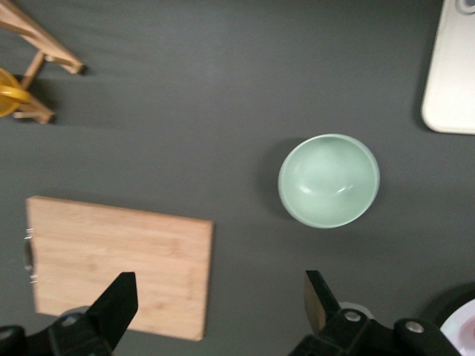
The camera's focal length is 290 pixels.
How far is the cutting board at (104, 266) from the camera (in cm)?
54.9
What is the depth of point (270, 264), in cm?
50.0
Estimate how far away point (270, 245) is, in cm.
49.3
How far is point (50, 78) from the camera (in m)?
0.47
